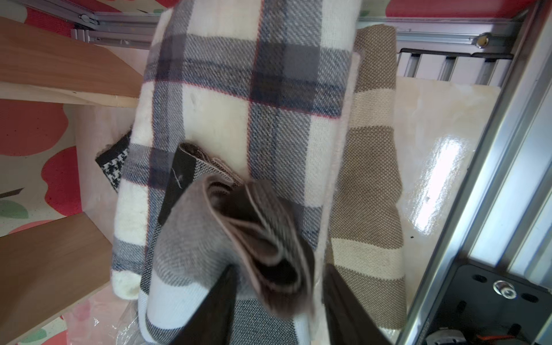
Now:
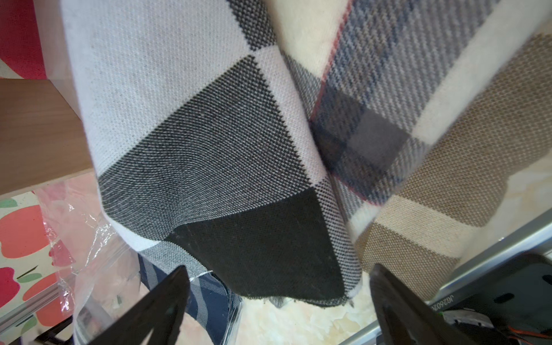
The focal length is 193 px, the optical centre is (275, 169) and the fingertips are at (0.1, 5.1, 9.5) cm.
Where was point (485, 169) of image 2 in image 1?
[373, 206]
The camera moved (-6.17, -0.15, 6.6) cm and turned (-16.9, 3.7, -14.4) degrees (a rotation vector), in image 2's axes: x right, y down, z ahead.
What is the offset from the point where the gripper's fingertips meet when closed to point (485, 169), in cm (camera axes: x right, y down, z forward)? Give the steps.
Match in image 1: (373, 206)
Lens distortion: small
Corrected for the turn = (373, 206) rotated by (16.9, -3.7, 14.4) degrees = (351, 169)
Disparity in x = 351 - 485 = -134 px
Pixels from centre = 351 - 275 = 76 px
Depth = (focal length * move right - pixels from centre * move ahead) / disparity = (193 * (-6.17) - 76 * 6.6) / (-134) = (-1190.81 - 501.6) / (-134) = -1692.41 / (-134) = 12.6 cm
Right of the camera = (x - centre x) * depth / focal length = (485 - 275) * 12.6 / 193 = 13.7 cm
Down from the camera = (y - centre y) * depth / focal length = (169 - 169) * 12.6 / 193 = 0.0 cm
From the fingertips = (right, down, depth) - fingertips = (13.7, 0.0, 12.6) - (0.1, 5.1, 9.5) = (13.6, -5.1, 3.1) cm
Between the fingers? no
